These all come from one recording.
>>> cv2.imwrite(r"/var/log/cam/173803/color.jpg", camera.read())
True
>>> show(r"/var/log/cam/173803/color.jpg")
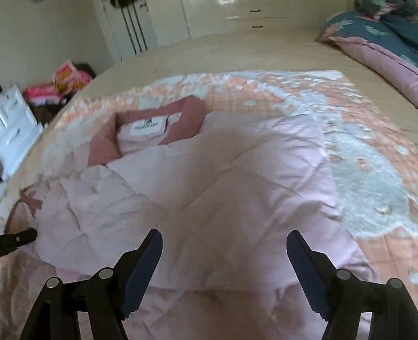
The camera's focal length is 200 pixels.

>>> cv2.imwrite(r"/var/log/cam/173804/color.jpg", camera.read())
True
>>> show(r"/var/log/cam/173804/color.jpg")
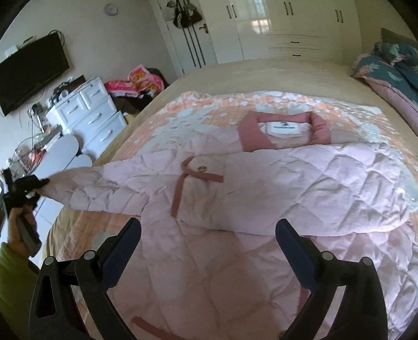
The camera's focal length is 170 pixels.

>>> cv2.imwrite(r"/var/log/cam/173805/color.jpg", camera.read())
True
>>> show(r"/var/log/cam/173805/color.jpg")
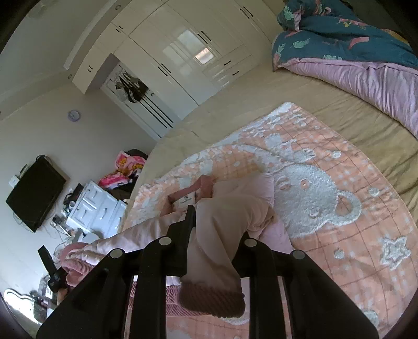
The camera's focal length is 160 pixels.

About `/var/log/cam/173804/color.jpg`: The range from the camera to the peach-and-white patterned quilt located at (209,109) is 0.589 m.
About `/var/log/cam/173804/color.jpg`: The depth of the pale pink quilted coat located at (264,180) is 0.244 m.
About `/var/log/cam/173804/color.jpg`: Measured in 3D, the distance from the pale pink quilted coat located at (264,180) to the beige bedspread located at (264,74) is 0.861 m.
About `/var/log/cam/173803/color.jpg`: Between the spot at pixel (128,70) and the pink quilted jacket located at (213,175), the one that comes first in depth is the pink quilted jacket located at (213,175).
